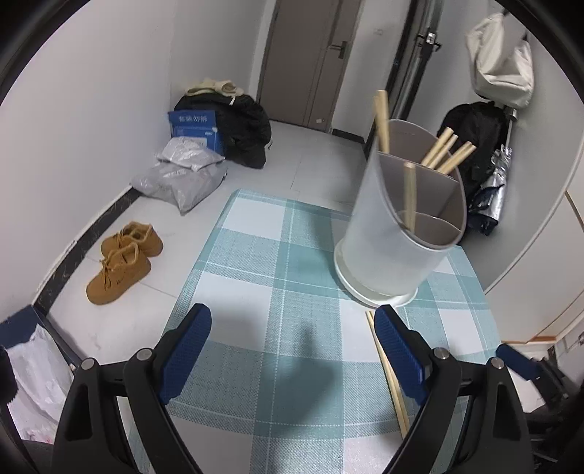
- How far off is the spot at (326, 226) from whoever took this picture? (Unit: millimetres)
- about 315 mm
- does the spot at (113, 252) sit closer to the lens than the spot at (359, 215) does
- no
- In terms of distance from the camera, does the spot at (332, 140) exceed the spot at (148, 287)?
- yes
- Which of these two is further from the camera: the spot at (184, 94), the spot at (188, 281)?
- the spot at (184, 94)
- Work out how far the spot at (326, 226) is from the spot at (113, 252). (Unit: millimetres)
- about 657 mm
